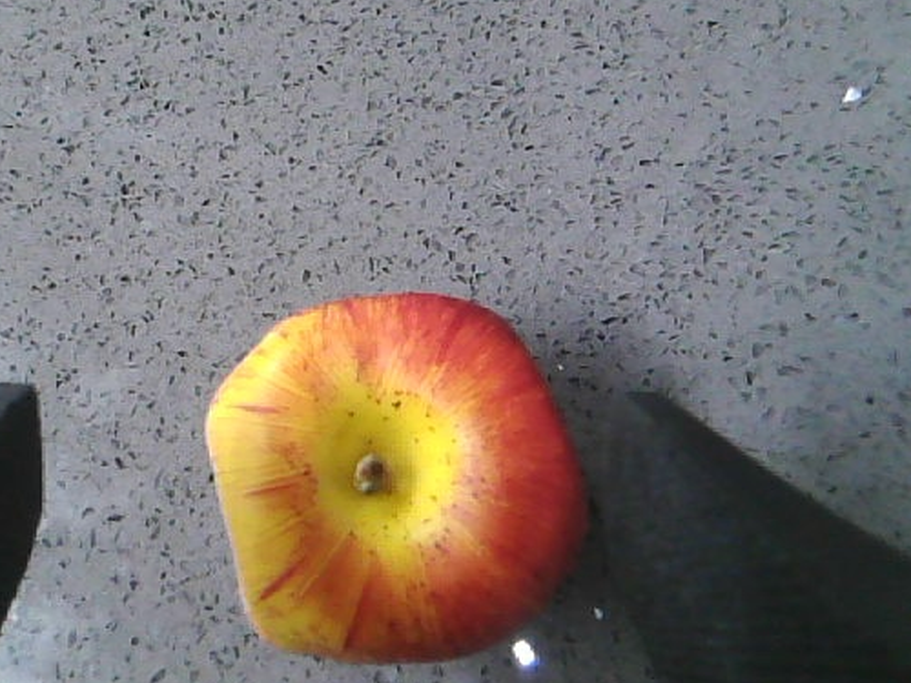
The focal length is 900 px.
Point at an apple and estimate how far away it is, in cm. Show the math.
Pixel: (399, 485)
Edges: (356, 298), (439, 658)
Span in pixels = √((439 - 356)² + (658 - 298)²) = 369 px
True span ≈ 6.0 cm
Distance = focal length × true span / span in pixels = 900 × 6.0 / 369 = 14.6 cm
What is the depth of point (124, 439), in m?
0.22
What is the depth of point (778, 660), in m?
0.08
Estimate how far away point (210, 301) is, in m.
0.23
